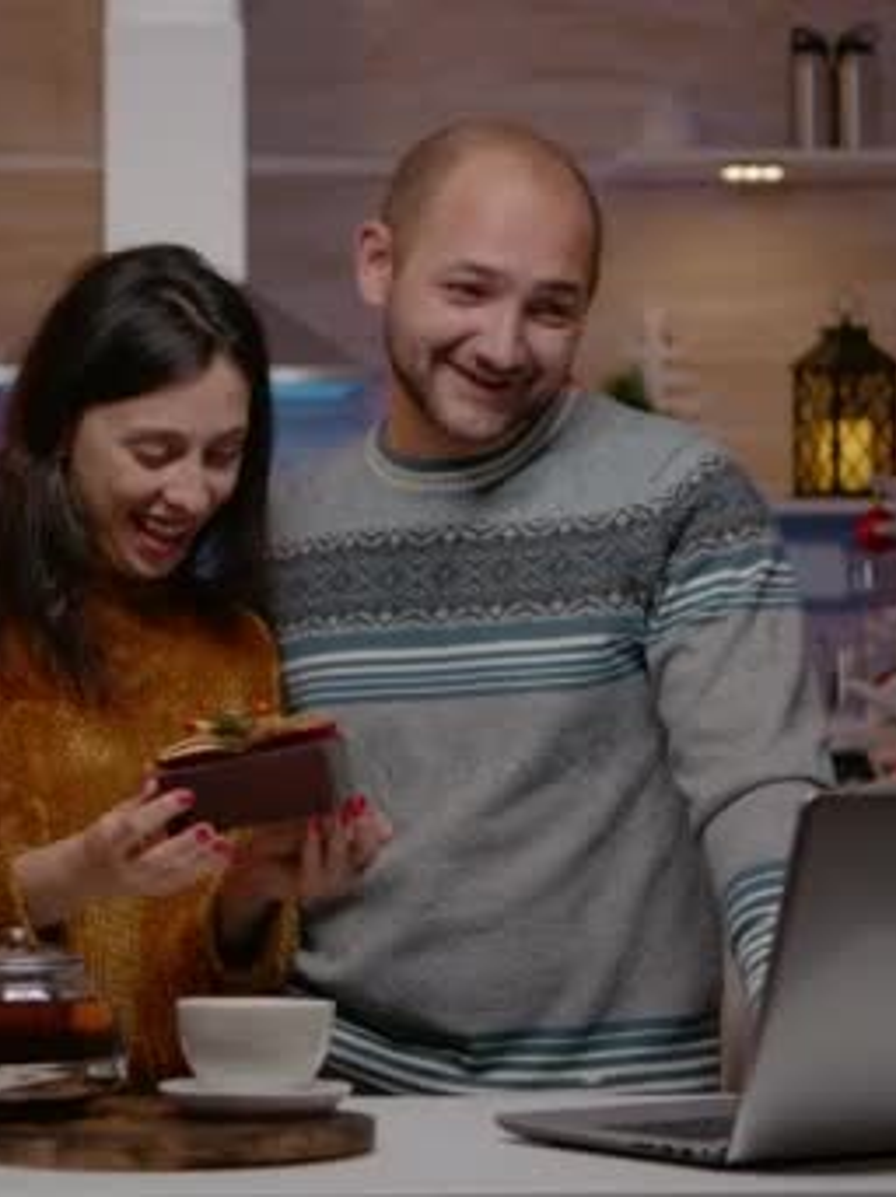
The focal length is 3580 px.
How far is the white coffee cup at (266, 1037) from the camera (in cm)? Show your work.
Edge pixels: (179, 1041), (330, 1041)
True size ≈ 9.4 cm
Size in the image = 330 - 179 = 151 px
Depth = focal length * true size / size in the image = 3580 * 9.4 / 151 = 222.9 cm
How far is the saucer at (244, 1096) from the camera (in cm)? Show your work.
Edge pixels: (162, 1095), (350, 1094)
True size ≈ 11.7 cm
Size in the image = sqrt((350 - 162)^2 + (1095 - 1094)^2) = 188 px
Depth = focal length * true size / size in the image = 3580 * 11.7 / 188 = 222.8 cm
